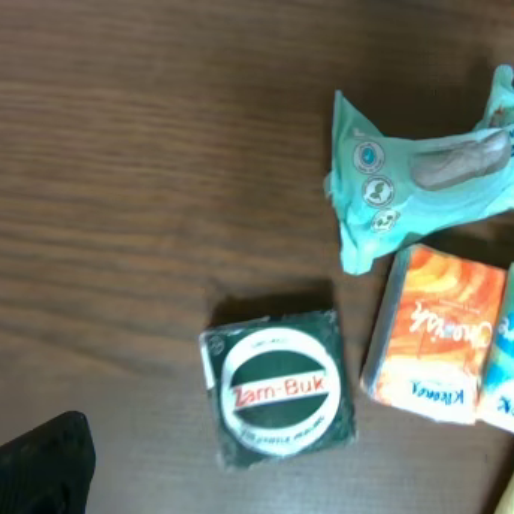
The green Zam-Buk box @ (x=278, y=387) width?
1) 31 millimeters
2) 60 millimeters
2)
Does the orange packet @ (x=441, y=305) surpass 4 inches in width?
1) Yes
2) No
2)
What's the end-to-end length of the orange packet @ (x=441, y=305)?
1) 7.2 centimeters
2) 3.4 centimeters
1)
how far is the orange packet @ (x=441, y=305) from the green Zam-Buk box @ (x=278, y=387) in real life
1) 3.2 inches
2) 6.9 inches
1)
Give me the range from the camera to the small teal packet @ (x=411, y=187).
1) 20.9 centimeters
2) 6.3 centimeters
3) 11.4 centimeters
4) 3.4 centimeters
1)
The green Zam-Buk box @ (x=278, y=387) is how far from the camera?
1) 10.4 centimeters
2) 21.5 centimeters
2)
